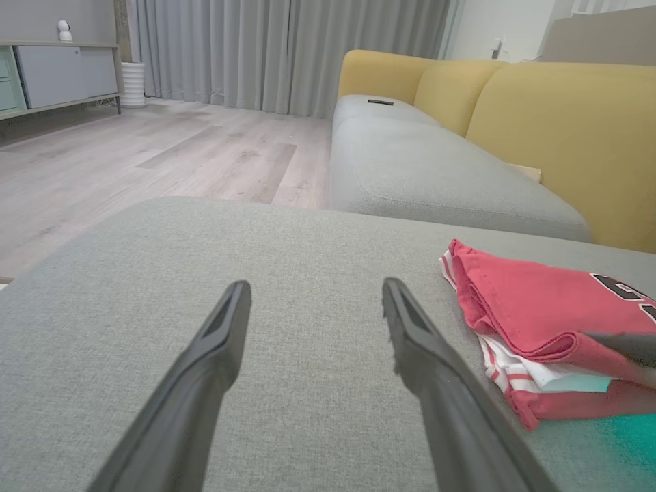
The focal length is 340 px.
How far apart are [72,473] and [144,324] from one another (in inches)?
4.36

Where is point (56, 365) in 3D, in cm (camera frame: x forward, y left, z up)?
(21.6, 18.9, -8.3)

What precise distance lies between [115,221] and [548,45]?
2.030 m

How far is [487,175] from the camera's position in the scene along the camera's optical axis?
85.3cm

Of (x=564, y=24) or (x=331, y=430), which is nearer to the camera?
(x=331, y=430)

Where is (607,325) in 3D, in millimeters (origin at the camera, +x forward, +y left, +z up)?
(264, -223, -63)

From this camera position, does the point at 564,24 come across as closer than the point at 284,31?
Yes

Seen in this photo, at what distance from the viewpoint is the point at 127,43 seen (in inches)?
113.04

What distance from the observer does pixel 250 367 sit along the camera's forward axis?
0.232 metres

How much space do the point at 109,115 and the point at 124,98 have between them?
328 millimetres

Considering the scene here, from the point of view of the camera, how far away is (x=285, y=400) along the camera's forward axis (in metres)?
0.215

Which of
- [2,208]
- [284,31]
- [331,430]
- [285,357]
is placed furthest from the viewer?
[284,31]

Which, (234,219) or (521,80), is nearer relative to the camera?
(234,219)

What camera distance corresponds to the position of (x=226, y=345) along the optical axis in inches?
3.07

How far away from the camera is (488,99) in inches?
58.93

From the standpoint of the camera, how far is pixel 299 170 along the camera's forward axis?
6.360ft

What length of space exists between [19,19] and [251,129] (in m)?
1.628

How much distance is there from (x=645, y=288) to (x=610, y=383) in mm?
250

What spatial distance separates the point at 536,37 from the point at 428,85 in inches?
30.54

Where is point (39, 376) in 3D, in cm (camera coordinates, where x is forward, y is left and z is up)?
(20.8, 19.5, -8.9)

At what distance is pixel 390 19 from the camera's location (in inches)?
130.75

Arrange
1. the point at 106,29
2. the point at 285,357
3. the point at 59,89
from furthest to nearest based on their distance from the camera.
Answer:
1. the point at 106,29
2. the point at 59,89
3. the point at 285,357

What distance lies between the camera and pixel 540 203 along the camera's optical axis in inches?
30.11
